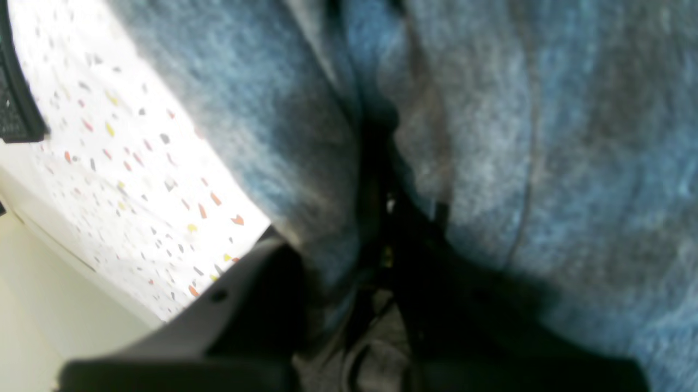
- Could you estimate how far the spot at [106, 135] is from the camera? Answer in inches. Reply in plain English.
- Its depth is about 7.9in.
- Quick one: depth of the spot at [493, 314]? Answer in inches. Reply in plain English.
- Depth: 2.3in.
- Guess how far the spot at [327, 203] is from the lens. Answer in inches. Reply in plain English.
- It's about 3.3in away.
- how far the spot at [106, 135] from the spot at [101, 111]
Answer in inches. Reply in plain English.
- It comes to 0.8in.
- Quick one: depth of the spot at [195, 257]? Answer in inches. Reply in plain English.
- About 9.2in.
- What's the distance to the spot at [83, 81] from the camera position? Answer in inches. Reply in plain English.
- About 7.2in from the camera.
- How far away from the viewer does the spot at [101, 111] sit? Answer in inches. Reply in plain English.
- Around 7.4in.
